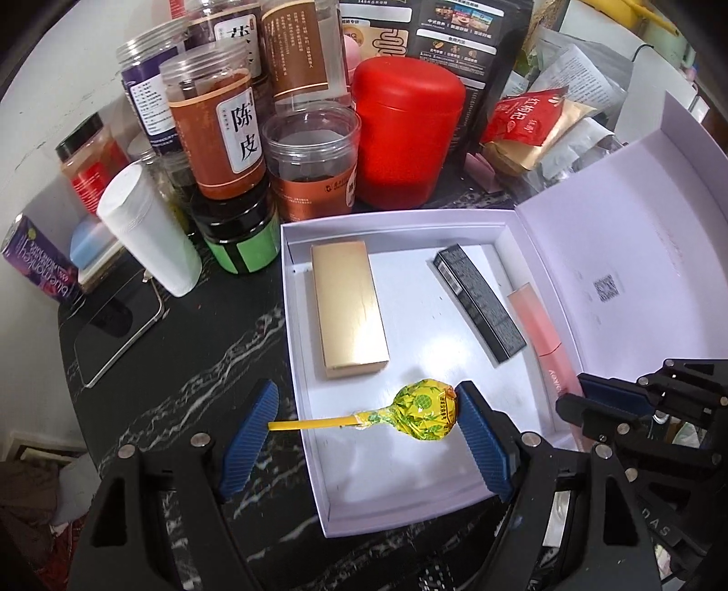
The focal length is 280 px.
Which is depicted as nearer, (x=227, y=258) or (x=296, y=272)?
(x=227, y=258)

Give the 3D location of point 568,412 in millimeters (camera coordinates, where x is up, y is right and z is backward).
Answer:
(-57, 112, -114)

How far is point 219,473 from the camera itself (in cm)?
6.0

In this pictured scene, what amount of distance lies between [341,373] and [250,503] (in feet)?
0.439

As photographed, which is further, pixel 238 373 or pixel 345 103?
pixel 238 373

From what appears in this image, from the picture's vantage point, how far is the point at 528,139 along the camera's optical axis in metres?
0.228

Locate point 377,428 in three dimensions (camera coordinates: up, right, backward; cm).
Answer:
(-9.3, 1.1, -20.0)

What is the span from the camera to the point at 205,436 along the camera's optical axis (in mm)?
70

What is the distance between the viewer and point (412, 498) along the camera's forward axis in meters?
0.169

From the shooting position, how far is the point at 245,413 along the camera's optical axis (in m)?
0.088

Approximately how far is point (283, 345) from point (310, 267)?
0.075 metres

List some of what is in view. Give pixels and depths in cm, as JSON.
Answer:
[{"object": "gold box", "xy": [347, 307], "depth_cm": 19.7}, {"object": "white tube", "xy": [148, 227], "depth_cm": 15.5}, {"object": "white box", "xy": [396, 511], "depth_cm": 14.5}, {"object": "thin black box", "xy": [478, 302], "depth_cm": 22.9}, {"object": "red canister", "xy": [404, 141], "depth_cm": 20.4}, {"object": "black marble table", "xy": [199, 358], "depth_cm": 21.2}]

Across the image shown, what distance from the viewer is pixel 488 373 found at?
22.3cm

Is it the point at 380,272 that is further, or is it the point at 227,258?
the point at 380,272

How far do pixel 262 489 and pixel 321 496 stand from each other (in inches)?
2.48

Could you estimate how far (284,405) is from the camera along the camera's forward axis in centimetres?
20.5

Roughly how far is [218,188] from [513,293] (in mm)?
208

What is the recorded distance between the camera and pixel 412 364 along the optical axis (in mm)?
222
